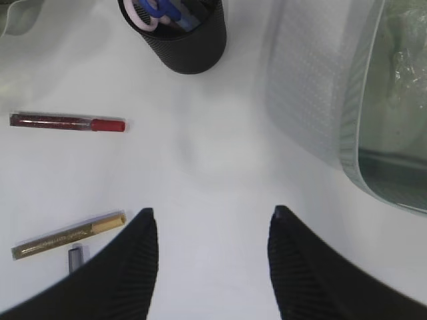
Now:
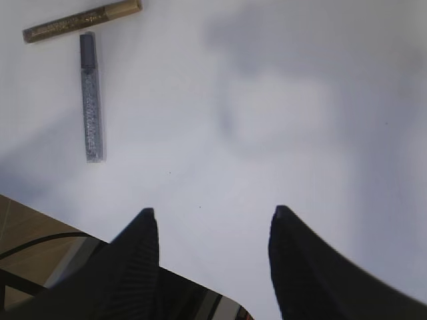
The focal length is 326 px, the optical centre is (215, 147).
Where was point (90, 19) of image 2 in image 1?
[78, 236]
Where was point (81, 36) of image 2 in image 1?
[70, 251]
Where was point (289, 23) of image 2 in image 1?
[258, 224]
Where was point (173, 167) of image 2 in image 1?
out of view
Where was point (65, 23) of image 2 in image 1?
[53, 241]
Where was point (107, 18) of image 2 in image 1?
[93, 233]
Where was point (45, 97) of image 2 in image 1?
hidden
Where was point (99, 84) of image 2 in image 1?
hidden
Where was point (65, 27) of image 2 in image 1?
[55, 244]
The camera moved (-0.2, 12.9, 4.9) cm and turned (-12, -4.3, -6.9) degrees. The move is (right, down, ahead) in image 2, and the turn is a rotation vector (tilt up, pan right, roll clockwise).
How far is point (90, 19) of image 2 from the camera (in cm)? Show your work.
Same point in image 1: (78, 236)
Lens distortion: small
Without the rotation = (78, 236) rotated by (12, 4.3, 6.9) degrees = (104, 150)
Parallax in y = 150 - 19 = 131 px
Pixels from centre = 150 - 147 = 3 px
Depth = (focal length · move down - pixels from centre · move ahead) / parallax = (326 · 12.9 - 3 · 4.9) / 131 = (4205.4 - 14.7) / 131 = 4190.7 / 131 = 32.0 cm
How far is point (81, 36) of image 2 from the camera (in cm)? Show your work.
Same point in image 1: (70, 251)
Lens distortion: small
Without the rotation = (70, 251) rotated by (12, 4.3, 6.9) degrees = (97, 162)
Parallax in y = 162 - 36 = 126 px
Pixels from centre = 162 - 147 = 15 px
Depth = (focal length · move down - pixels from centre · move ahead) / parallax = (326 · 12.9 - 15 · 4.9) / 126 = (4205.4 - 73.5) / 126 = 4131.9 / 126 = 32.8 cm
